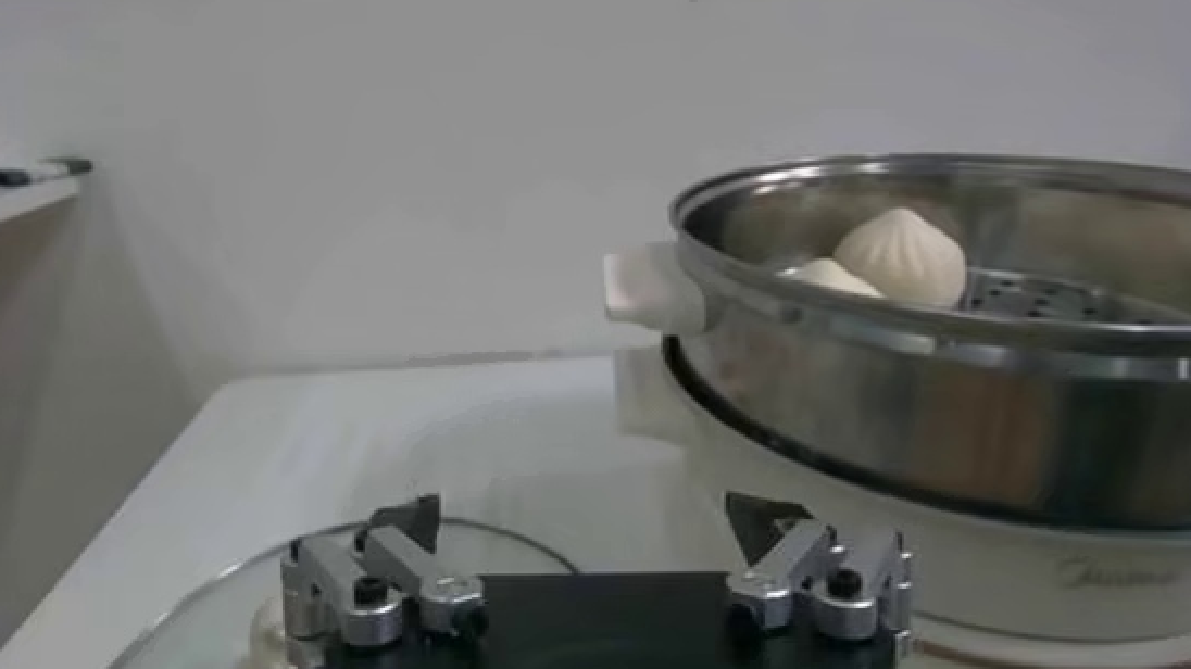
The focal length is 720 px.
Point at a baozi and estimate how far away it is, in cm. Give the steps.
Pixel: (896, 250)
Opposite edges: (860, 226), (959, 296)
Span in the image = sqrt((959 - 860)^2 + (296 - 226)^2) = 121 px
Actual span: about 6.9 cm
Depth = focal length * actual span / span in the image = 720 * 6.9 / 121 = 41.1 cm
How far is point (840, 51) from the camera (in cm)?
61.2
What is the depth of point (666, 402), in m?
0.35
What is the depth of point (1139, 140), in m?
0.65
